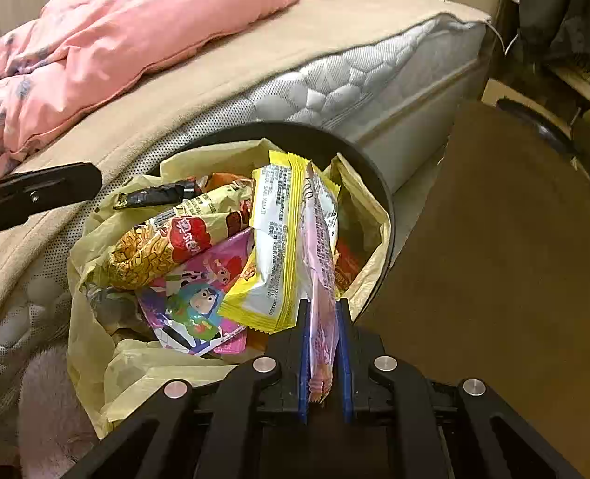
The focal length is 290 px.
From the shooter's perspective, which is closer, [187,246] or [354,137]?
[187,246]

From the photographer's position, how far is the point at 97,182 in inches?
4.72

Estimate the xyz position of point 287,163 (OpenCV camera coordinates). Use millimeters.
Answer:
(-6, -51, 190)

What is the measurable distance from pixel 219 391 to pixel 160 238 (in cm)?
11.5

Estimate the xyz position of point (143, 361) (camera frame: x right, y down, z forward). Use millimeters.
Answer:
(-85, 67, 133)

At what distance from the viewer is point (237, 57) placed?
0.298 meters

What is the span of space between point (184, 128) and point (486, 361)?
0.284 m

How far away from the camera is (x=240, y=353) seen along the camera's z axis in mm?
170

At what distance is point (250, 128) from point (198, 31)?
20.9 centimetres

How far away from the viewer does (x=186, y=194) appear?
0.202m

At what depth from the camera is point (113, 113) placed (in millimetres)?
256

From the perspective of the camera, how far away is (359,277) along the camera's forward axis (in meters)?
0.136

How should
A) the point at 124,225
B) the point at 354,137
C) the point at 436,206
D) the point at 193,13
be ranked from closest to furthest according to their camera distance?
the point at 436,206
the point at 124,225
the point at 193,13
the point at 354,137

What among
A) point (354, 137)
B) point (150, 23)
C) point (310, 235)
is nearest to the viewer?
point (310, 235)

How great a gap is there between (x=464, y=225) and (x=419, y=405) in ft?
0.413

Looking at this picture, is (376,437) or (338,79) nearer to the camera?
(376,437)

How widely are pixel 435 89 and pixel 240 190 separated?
63.9cm

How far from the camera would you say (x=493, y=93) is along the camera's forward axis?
1.988 ft

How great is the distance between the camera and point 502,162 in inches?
7.06

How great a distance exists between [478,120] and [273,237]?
0.741 feet

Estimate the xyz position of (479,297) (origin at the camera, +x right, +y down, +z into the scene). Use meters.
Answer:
(0.097, 0.032, 0.128)

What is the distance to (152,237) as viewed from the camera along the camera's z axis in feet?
0.521
